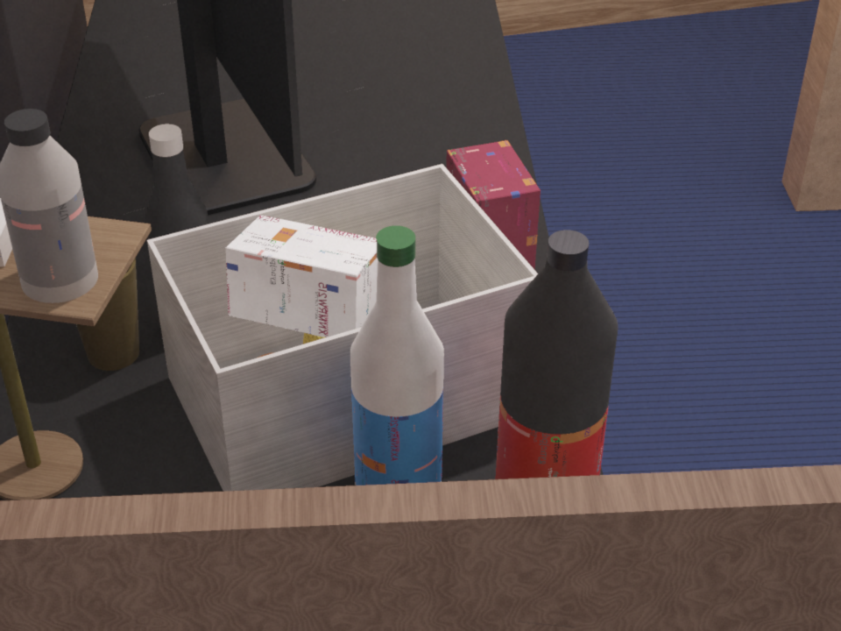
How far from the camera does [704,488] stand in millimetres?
532

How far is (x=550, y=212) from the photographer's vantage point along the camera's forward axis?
3055mm

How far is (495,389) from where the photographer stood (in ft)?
4.11

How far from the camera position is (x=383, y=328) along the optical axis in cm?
104.8

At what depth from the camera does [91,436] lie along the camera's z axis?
4.180 ft

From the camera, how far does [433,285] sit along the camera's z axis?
1415 mm

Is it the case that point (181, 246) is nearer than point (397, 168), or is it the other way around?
point (181, 246)

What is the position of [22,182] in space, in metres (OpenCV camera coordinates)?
(-0.286, -0.095, 0.964)

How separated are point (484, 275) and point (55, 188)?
46.3 cm

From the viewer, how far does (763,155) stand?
3.24 metres

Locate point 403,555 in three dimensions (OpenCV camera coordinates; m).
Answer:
(-0.007, 0.095, 0.531)

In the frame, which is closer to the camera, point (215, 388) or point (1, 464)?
point (215, 388)

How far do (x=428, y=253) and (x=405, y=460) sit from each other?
1.078 feet

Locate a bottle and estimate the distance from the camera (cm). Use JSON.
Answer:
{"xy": [45, 212], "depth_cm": 97.7}

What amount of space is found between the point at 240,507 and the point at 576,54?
3.23 m

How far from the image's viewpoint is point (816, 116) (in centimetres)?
290.2

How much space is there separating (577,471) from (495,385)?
0.18m
